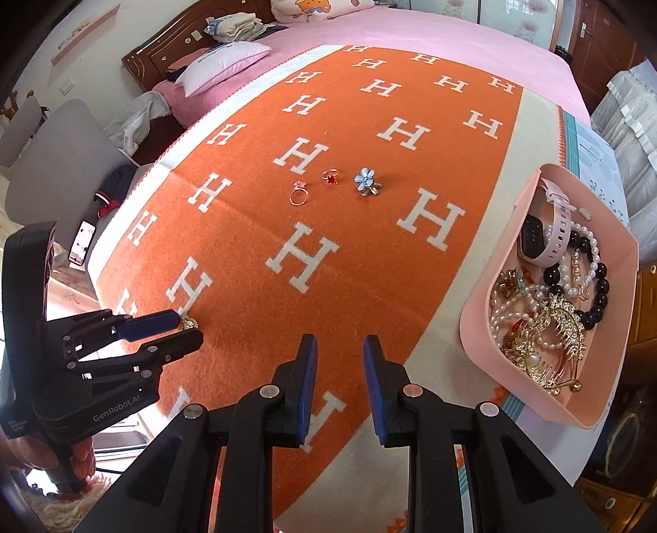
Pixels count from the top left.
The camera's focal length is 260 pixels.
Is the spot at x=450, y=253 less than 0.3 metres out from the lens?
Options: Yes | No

Yes

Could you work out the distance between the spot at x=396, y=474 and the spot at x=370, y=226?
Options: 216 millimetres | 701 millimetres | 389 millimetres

216 millimetres

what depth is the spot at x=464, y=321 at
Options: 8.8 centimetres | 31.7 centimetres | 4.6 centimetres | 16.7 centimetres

16.7 centimetres

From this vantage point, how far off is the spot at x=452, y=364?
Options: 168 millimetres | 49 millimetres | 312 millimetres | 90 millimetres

168 millimetres

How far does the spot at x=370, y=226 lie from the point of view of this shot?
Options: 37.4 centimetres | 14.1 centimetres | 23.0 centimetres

23.0 centimetres

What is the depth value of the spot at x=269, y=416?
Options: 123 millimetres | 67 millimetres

67 millimetres

